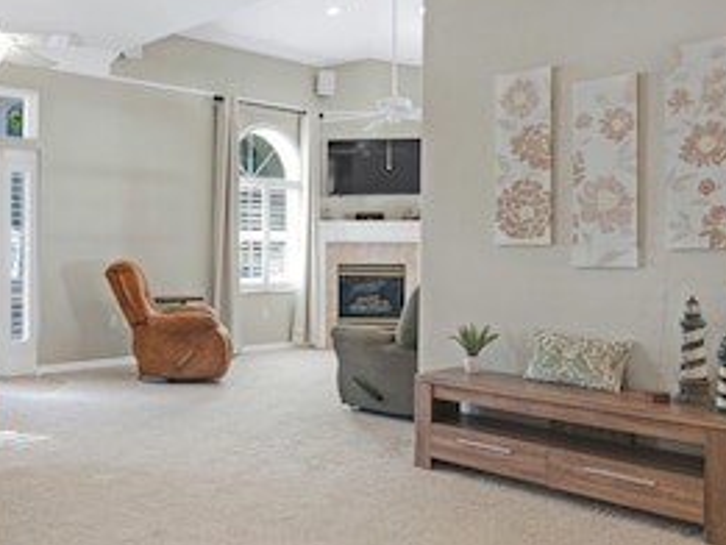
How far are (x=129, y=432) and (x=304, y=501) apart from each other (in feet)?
5.83

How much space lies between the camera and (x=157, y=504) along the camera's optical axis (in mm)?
3599

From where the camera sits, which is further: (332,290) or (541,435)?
(332,290)

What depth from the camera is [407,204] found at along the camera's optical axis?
965 centimetres

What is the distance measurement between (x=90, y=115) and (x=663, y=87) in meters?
5.38

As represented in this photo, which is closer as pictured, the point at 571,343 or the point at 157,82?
the point at 571,343

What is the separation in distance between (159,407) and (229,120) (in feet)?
12.5

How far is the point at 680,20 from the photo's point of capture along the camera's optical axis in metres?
3.98

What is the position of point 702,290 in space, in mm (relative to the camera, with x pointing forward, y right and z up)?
(3919, 1497, -88)

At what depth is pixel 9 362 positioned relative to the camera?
277 inches

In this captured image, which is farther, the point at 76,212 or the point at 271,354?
the point at 271,354

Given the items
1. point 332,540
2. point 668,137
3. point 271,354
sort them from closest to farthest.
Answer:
1. point 332,540
2. point 668,137
3. point 271,354

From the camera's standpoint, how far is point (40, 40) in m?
5.11

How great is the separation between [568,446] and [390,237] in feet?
18.6

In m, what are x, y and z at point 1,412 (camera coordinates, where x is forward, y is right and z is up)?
(5.49, -2.58, -1.00)

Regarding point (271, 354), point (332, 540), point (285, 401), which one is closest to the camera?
point (332, 540)

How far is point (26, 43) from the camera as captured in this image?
16.4 ft

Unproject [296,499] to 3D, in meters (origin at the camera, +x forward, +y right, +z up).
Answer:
(3.78, -0.33, -1.06)

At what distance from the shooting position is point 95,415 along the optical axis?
5.51 metres

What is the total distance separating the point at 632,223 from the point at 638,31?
2.98 feet

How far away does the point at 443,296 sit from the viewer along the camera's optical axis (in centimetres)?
486

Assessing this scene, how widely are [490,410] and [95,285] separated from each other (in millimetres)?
4582

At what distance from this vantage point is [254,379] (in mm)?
7264
